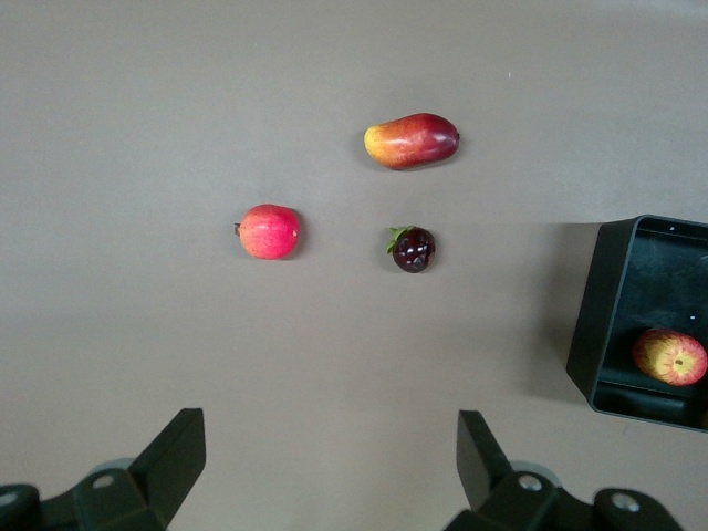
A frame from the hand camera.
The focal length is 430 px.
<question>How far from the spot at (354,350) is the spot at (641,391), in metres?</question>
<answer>approximately 0.414 metres</answer>
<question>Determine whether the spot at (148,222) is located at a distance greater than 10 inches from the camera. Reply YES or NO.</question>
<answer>YES</answer>
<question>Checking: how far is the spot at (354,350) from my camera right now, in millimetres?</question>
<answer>approximately 640 millimetres</answer>
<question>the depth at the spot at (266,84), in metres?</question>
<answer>approximately 0.602 metres</answer>
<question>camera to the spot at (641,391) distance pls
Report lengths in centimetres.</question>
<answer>approximately 60.6 centimetres</answer>
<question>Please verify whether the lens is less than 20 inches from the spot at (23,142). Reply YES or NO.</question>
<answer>NO</answer>
